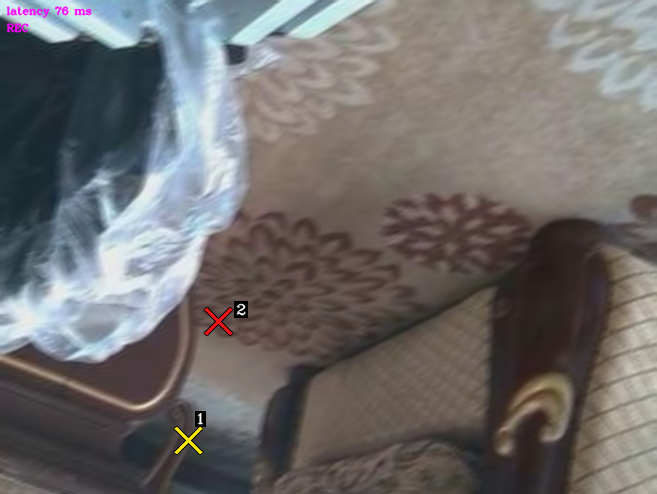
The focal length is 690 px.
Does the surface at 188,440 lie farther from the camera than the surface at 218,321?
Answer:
Yes.
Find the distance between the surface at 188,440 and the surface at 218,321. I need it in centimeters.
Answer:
70 cm.
